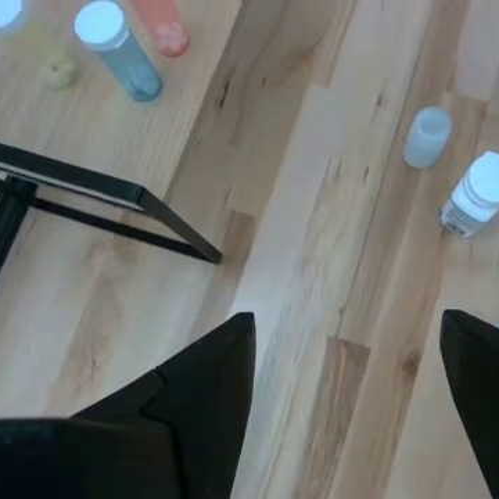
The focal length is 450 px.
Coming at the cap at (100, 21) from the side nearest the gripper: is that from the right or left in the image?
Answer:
right
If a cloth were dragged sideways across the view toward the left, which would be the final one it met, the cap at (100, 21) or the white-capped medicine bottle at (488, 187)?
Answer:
the cap
